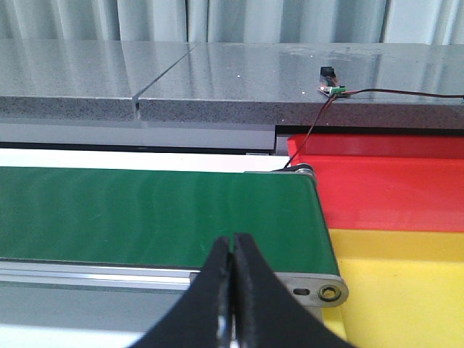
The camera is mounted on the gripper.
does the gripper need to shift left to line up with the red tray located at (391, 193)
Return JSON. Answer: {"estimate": false}
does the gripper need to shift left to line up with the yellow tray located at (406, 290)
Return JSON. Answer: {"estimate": false}
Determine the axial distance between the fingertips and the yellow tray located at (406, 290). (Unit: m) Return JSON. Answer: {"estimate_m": 0.174}
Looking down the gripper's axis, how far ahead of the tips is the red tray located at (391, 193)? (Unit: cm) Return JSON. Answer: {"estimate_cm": 34.6}
